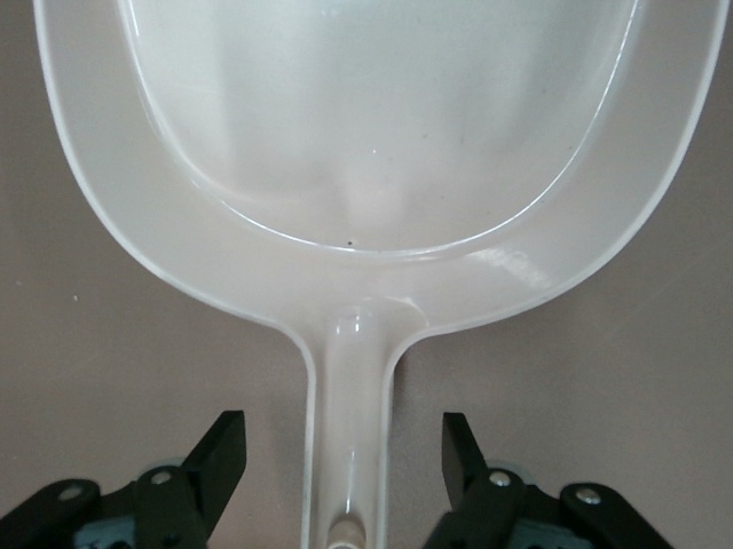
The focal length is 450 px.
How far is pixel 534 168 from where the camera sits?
0.623ft

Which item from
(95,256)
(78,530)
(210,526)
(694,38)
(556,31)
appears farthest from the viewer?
(95,256)

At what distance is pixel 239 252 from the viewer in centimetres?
18.7

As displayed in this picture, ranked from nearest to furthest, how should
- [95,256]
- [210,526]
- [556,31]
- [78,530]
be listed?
[78,530]
[210,526]
[556,31]
[95,256]

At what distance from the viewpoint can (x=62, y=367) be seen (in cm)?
23.8

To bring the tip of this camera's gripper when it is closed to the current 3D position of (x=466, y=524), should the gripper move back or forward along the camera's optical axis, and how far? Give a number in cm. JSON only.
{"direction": "back", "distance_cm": 7.7}

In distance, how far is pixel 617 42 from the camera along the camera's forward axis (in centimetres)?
17.4

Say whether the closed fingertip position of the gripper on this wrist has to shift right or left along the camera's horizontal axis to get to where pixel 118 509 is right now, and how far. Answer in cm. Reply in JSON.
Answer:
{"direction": "left", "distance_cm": 5.0}

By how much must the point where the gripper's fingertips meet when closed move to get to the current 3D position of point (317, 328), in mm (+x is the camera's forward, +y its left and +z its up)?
(7, 10, 43)

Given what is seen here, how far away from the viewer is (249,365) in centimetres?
23.0

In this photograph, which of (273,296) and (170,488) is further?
(273,296)

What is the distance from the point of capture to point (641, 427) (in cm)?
22.5

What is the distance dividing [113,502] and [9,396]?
0.638ft

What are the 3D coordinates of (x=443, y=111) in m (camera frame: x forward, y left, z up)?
(0.186, -0.031, 0.071)

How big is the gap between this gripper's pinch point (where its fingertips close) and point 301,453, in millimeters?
90

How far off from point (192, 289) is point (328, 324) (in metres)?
0.053

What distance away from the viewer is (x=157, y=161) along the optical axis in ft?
0.613

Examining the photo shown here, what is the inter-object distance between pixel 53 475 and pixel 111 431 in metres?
0.052

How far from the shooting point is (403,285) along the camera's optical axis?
0.191m

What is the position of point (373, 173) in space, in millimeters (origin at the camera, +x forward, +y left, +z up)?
(195, -2, 47)

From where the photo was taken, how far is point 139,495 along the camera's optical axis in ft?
0.343

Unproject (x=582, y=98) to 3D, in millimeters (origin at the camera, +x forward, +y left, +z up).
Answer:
(181, -87, 74)

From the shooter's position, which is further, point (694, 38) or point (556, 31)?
point (556, 31)

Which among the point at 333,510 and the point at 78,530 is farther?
the point at 333,510

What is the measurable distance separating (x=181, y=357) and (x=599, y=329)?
0.690 feet

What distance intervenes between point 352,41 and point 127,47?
0.094 m

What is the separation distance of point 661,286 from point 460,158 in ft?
0.366
